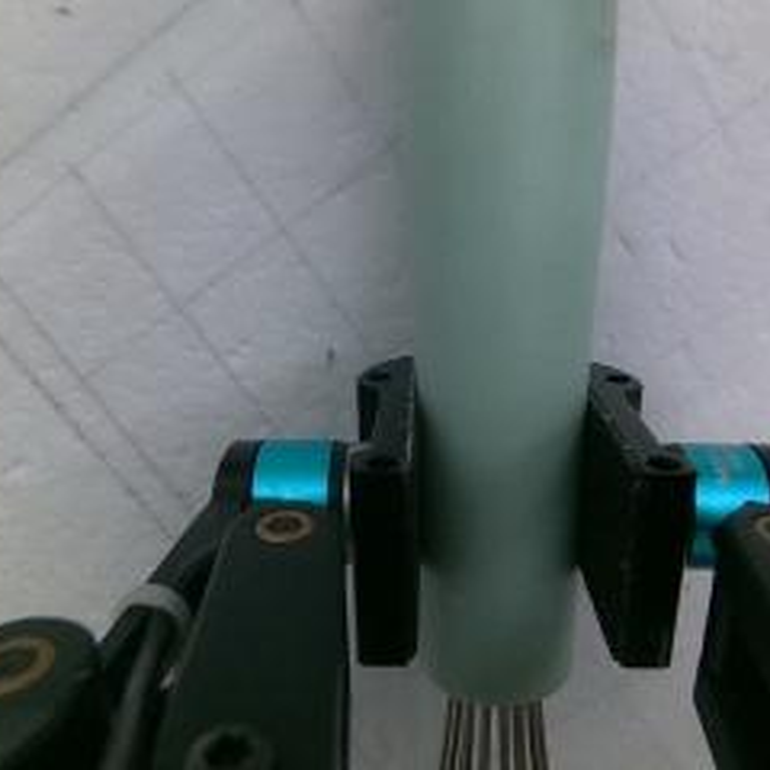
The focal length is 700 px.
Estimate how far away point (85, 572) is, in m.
0.115
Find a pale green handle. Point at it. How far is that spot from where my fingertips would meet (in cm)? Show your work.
Where the fingertips would meet: at (486, 431), depth ≈ 11.4 cm
Pale green handle: at (514, 56), depth ≈ 6.4 cm
Forward = object depth - fingertip depth = 6.4 - 11.4 = -5.0 cm
Right of the fingertips ≈ -0.2 cm
Down from the fingertips ≈ -3.8 cm
Total distance = sqrt(forward^2 + right^2 + down^2) = sqrt((-5.0)^2 + (-0.2)^2 + (-3.8)^2) = 6.3 cm
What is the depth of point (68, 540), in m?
0.113
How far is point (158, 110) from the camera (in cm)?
9.5
